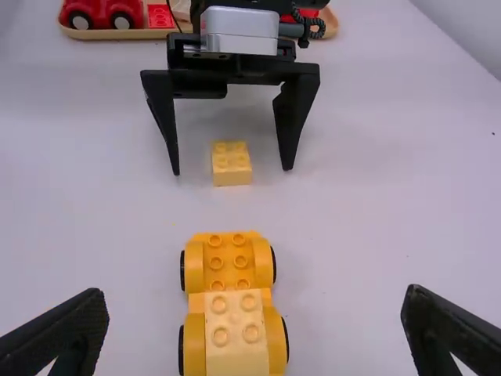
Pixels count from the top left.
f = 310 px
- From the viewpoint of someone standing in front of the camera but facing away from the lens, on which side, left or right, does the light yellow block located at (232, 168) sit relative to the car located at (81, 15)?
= right
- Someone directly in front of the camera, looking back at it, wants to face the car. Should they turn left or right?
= right
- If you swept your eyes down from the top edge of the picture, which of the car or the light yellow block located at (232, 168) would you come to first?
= the car
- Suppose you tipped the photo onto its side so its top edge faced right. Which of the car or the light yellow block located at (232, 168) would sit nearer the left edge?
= the light yellow block
